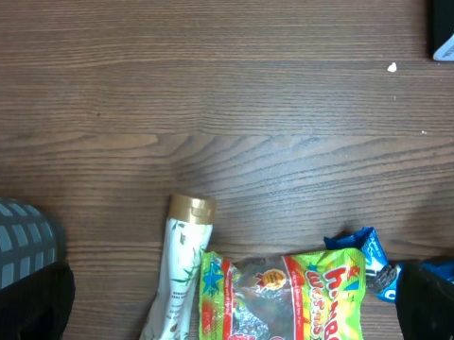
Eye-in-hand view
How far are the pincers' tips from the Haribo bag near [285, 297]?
About 23.6 cm
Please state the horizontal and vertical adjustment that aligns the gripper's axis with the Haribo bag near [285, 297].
5.4 cm to the right / 17.6 cm down
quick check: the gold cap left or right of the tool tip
Left
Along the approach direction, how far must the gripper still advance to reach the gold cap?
About 18.4 cm
